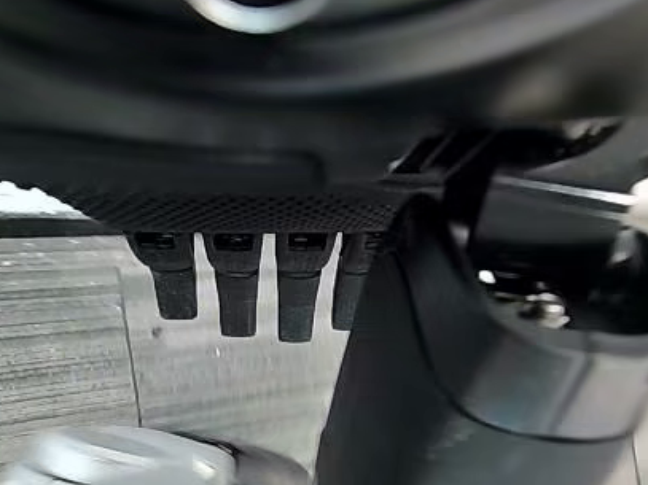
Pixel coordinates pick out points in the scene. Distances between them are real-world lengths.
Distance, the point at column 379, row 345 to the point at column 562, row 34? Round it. The straight-line distance between the point at column 379, row 345 and the point at column 562, row 34 is 4 cm.
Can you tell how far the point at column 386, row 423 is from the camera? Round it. The camera's distance to the point at column 386, row 423 comes out to 6 cm.
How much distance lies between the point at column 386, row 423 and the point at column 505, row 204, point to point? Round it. From the point at column 386, row 423 to the point at column 505, row 204 it is 3 cm.
